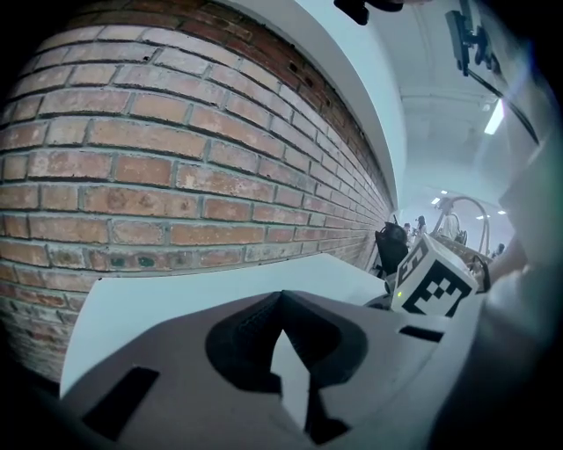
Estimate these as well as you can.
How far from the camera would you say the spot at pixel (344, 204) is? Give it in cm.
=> 66.6
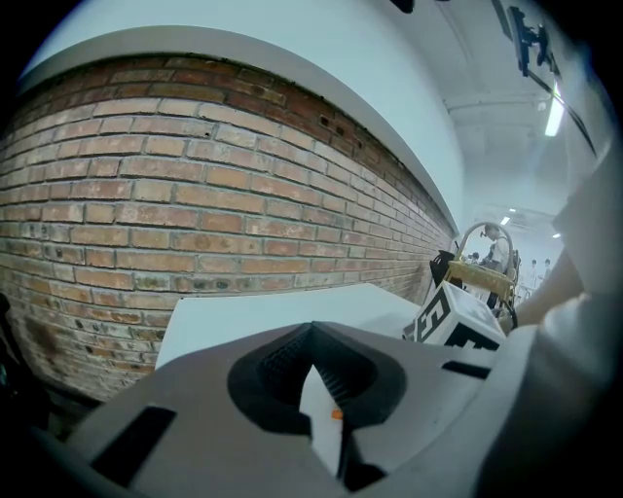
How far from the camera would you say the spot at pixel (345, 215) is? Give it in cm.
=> 56.9
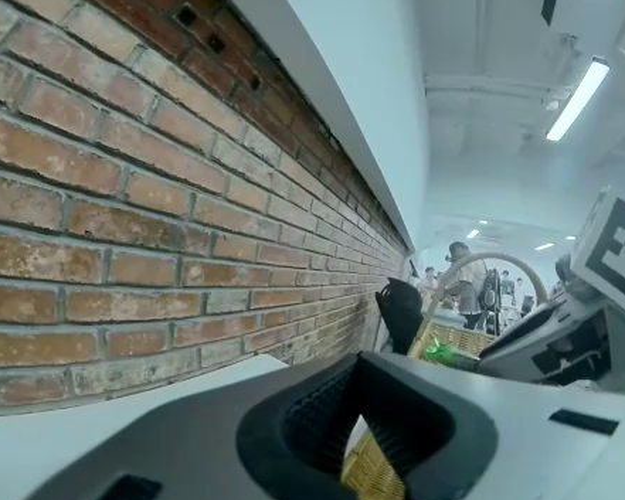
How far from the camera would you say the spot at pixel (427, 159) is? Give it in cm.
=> 242.6
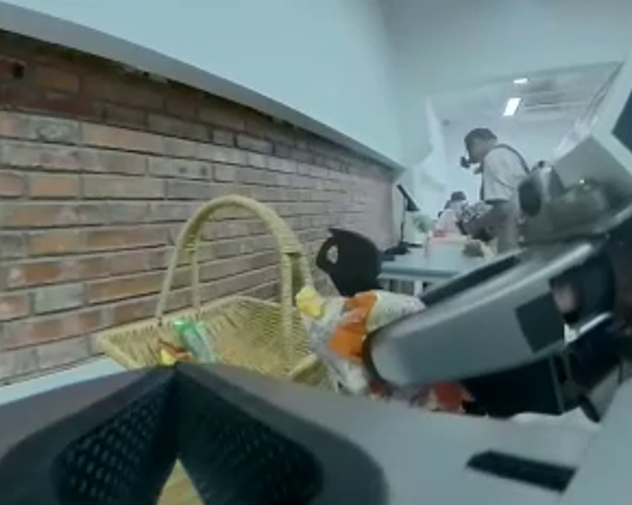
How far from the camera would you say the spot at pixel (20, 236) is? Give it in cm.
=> 43.2
